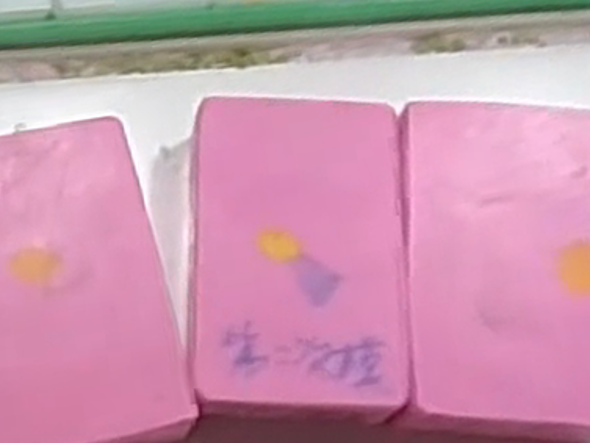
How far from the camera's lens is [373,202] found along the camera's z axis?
257mm

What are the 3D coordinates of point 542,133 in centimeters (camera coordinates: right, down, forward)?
(5.2, -1.9, 27.0)

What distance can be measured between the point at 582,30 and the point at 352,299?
0.333 ft

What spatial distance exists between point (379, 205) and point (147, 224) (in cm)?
4.9

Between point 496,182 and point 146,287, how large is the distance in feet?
0.257

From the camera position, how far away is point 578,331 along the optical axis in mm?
254

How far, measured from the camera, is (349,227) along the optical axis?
0.254m

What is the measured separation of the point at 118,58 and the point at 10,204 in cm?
5.5

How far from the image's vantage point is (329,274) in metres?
0.250

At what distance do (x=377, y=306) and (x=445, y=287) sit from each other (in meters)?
0.015

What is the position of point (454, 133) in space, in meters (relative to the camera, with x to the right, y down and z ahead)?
(0.033, -0.019, 0.266)

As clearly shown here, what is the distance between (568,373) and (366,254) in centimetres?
4.7

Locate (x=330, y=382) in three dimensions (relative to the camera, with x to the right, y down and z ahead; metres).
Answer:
(0.007, 0.033, 0.242)

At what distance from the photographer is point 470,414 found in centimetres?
24.4

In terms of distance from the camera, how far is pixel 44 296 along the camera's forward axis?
0.782ft

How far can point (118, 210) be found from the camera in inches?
9.77

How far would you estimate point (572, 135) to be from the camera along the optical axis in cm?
27.0

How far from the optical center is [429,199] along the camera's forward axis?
0.845 ft
